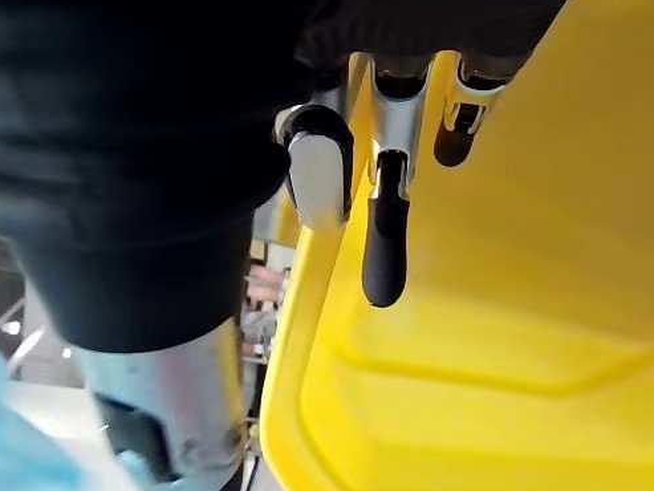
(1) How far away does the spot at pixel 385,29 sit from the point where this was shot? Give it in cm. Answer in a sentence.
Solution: Its depth is about 6.6 centimeters.
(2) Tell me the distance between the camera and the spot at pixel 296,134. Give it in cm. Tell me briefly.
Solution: About 8.8 centimeters.
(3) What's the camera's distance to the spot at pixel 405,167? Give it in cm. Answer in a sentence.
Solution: The depth is 12.4 centimeters.
